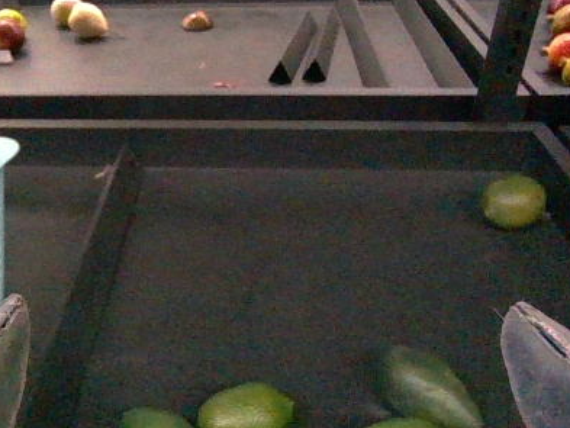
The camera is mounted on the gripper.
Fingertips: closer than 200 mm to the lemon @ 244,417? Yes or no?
no
